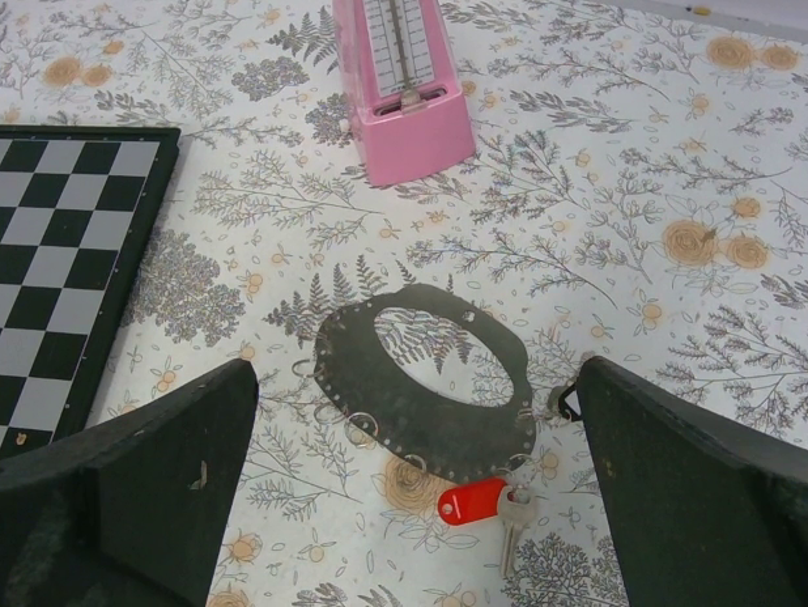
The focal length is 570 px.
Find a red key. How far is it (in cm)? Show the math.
Pixel: (466, 502)
Edges: (438, 511), (498, 495)
Apparent span = √((498 − 438)² + (511 − 495)²) = 62 px
Actual span ≈ 4.0 cm
Distance = focal length × actual span / apparent span = 570 × 4.0 / 62 = 36.8 cm
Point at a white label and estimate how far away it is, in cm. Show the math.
Pixel: (392, 43)
Edges: (370, 38), (424, 28)
Apparent span = √((424 − 370)² + (38 − 28)²) = 55 px
Actual span ≈ 3.8 cm
Distance = focal length × actual span / apparent span = 570 × 3.8 / 55 = 39.4 cm
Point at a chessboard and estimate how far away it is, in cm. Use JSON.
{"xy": [8, 211], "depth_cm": 47.0}
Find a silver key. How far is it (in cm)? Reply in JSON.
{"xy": [517, 509], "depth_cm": 35.3}
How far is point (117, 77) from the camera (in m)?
0.554
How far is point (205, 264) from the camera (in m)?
0.454
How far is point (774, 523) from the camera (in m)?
0.067
